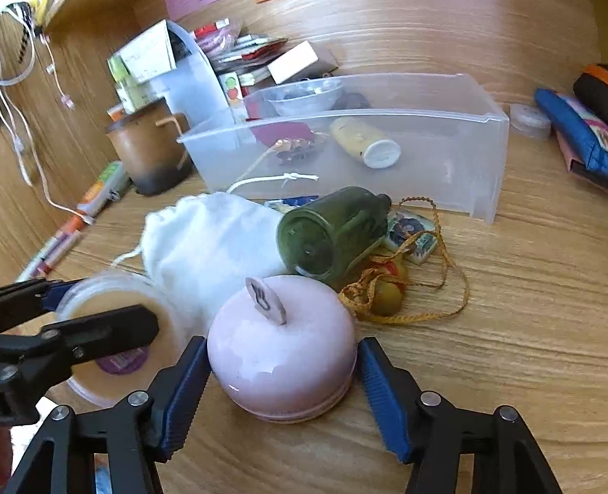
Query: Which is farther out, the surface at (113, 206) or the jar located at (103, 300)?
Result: Comparing the jar located at (103, 300) and the surface at (113, 206), the more distant object is the surface at (113, 206).
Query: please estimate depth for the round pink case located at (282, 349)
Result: The distance from the camera to the round pink case located at (282, 349) is 88 mm.
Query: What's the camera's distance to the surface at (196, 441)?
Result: In camera coordinates, the surface at (196, 441) has a depth of 104 mm.
